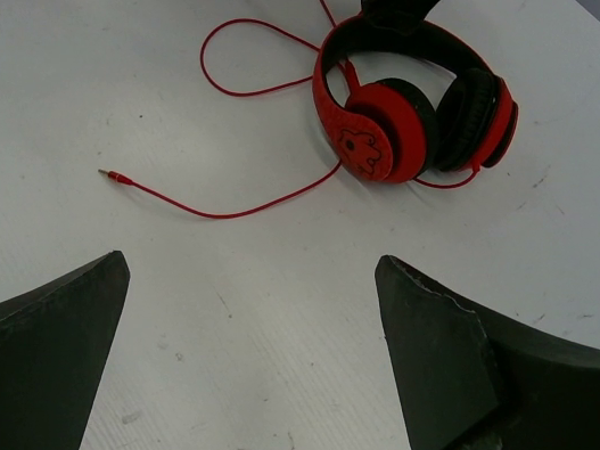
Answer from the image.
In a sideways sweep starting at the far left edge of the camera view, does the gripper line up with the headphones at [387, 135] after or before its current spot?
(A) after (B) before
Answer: A
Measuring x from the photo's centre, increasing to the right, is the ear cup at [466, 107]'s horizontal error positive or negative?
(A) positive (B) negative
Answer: A
